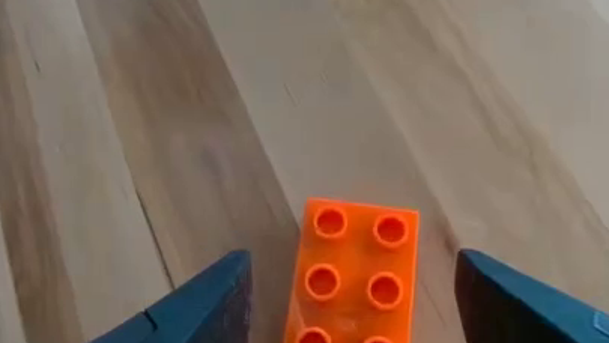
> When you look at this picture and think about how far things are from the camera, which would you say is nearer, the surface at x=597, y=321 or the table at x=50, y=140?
the surface at x=597, y=321
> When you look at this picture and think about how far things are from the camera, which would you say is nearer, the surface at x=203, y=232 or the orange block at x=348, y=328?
the orange block at x=348, y=328
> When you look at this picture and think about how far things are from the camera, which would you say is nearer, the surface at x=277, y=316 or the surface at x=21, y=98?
the surface at x=277, y=316
